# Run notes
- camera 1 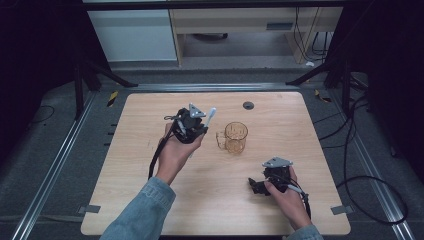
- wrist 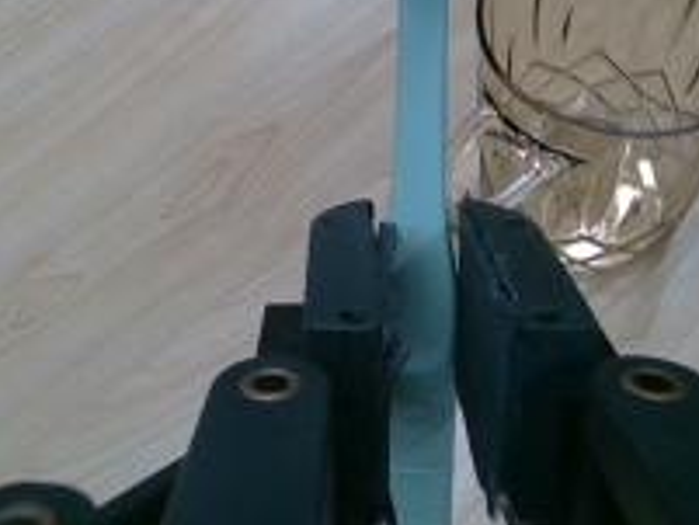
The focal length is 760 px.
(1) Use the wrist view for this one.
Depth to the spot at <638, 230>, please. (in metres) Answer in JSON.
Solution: {"value_m": 0.232}
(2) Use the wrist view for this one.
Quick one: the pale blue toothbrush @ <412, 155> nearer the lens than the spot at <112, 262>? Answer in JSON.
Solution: {"value": true}
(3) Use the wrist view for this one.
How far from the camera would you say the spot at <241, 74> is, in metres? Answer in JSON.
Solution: {"value_m": 0.327}
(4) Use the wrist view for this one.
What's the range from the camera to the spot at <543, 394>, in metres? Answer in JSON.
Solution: {"value_m": 0.079}
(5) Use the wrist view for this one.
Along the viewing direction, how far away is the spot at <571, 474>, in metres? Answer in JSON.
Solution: {"value_m": 0.082}
